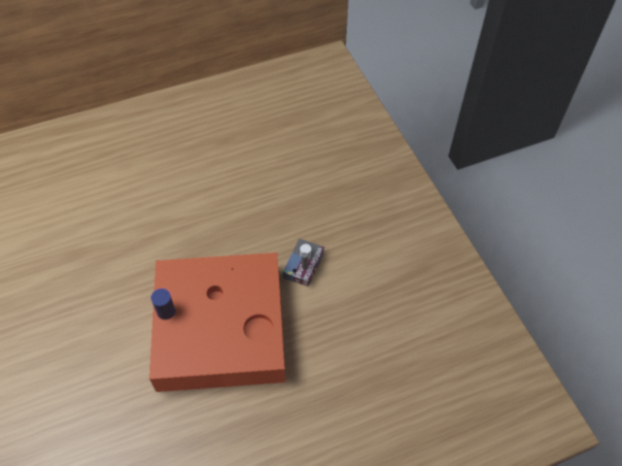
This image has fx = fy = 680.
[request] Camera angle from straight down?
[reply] 34°
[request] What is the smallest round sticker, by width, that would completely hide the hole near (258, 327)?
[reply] 1.8 in
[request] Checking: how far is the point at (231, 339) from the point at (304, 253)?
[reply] 7.3 in
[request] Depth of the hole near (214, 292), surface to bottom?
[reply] 0.8 in
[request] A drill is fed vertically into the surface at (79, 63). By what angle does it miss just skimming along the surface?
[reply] 0°
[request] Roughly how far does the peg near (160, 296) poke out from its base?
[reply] 1.9 in
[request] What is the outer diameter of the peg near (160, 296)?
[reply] 1.2 in
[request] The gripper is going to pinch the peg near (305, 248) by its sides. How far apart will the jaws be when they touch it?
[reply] 0.7 in
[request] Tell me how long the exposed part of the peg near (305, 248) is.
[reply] 0.8 in
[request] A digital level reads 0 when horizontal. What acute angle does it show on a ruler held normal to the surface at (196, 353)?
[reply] 90°
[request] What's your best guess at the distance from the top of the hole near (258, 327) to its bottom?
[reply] 0.5 in
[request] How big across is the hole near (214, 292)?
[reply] 1.0 in
